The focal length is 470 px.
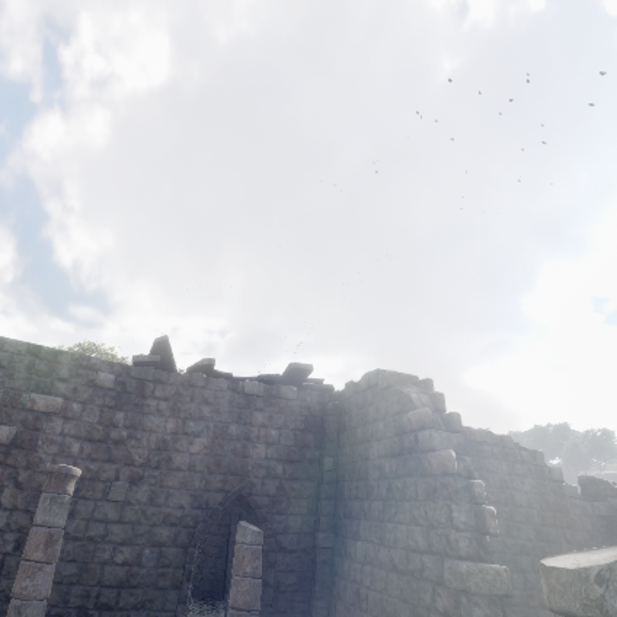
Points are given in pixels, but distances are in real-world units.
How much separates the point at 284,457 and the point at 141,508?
12.2 feet

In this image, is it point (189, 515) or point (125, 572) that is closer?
point (125, 572)

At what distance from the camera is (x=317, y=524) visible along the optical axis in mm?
11566

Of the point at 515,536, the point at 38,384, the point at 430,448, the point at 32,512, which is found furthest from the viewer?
the point at 515,536

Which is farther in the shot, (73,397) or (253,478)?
(253,478)

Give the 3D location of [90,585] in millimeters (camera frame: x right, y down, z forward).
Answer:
(-4666, 5963, 9447)

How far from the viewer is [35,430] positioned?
398 inches

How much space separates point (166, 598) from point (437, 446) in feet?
22.4

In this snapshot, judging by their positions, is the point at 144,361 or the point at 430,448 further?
the point at 144,361

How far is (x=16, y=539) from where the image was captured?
9.21 meters

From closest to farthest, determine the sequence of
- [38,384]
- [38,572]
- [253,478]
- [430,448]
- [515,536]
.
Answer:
[38,572] → [430,448] → [38,384] → [253,478] → [515,536]

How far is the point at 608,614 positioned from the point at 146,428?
34.0 feet

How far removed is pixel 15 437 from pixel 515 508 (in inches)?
535

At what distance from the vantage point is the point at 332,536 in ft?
37.2

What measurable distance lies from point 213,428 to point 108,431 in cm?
255

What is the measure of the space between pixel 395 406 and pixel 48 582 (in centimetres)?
705

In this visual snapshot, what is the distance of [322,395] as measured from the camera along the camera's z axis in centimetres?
1331

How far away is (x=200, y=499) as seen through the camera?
11.0 metres

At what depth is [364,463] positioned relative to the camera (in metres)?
10.9

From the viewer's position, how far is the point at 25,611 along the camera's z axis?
6.59 meters

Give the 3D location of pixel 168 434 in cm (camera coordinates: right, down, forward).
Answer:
(-354, 319, 1126)

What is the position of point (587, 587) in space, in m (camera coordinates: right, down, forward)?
(1.44, 1.47, 2.57)

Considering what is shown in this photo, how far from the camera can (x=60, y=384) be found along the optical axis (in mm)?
10686
